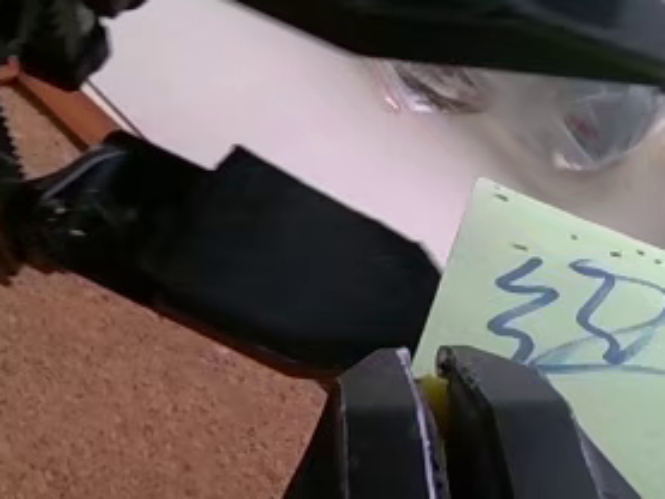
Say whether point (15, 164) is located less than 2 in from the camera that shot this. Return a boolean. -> false
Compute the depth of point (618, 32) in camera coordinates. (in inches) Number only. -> 3.9
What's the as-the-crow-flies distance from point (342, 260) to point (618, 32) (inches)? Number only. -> 2.1
